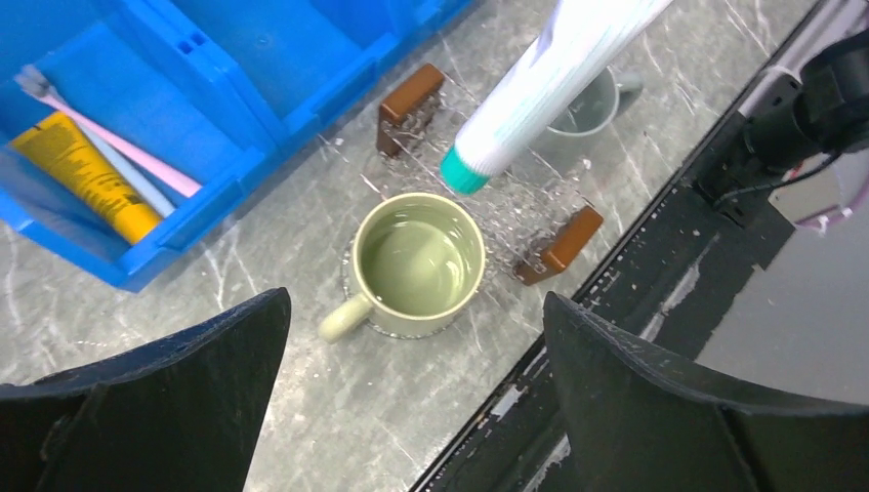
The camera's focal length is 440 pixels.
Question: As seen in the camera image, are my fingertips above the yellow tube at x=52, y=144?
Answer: no

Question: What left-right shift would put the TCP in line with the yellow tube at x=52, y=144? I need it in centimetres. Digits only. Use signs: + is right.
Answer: -30.5

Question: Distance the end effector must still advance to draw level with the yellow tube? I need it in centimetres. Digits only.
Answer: 20.7

